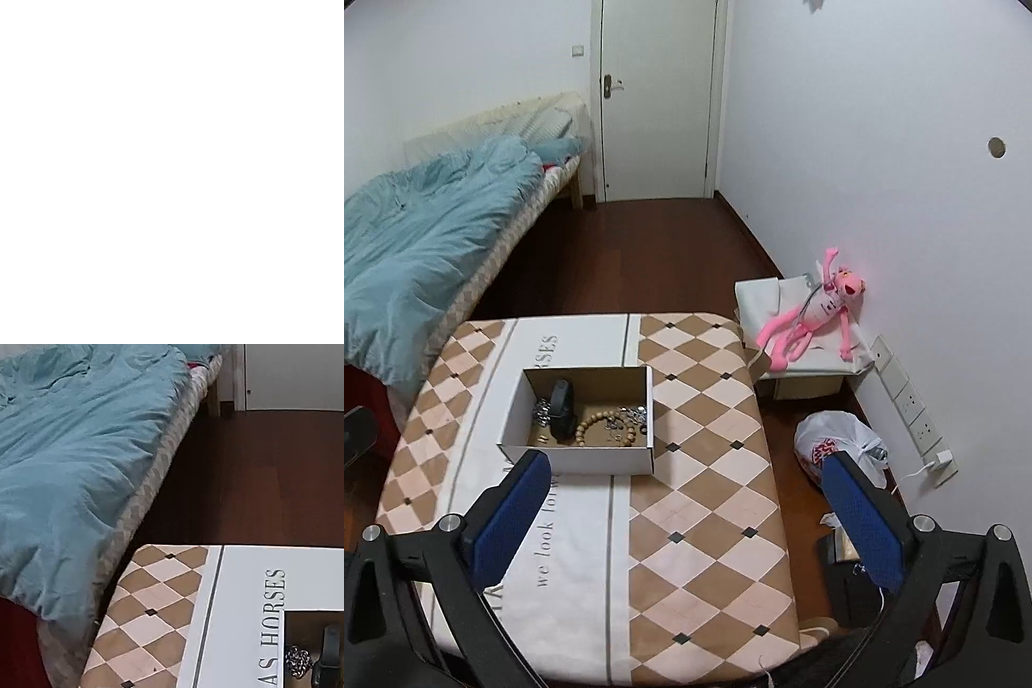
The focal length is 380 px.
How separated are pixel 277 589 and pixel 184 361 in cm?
128.0

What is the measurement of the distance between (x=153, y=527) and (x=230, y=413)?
1353 millimetres

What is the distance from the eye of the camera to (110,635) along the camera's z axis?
0.497 m

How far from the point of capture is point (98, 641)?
0.493 meters

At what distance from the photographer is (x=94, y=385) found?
134.1cm

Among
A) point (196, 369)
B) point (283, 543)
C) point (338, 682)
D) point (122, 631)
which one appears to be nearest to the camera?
point (338, 682)

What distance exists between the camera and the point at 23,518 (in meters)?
0.531

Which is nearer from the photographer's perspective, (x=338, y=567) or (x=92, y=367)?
(x=338, y=567)

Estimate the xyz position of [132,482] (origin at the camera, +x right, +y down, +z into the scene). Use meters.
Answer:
(-0.083, -0.070, 0.772)

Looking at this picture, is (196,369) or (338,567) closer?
(338,567)

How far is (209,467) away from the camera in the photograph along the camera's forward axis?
6.120 feet

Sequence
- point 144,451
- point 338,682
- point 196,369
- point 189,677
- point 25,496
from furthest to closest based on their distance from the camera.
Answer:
point 196,369
point 144,451
point 25,496
point 189,677
point 338,682

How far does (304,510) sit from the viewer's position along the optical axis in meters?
1.455

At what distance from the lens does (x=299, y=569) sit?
1.782 ft

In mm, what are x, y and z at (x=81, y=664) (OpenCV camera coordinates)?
(-154, 226, 558)

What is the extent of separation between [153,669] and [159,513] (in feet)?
3.805

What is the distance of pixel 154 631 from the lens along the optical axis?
1.607 feet

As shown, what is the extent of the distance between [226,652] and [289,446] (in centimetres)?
173.8

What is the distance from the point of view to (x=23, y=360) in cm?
189.4

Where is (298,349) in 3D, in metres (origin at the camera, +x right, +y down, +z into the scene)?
(0.753, -1.132, 2.215)

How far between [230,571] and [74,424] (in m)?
0.588

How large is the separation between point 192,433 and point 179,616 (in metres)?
1.901

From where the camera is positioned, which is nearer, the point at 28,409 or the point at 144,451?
the point at 144,451
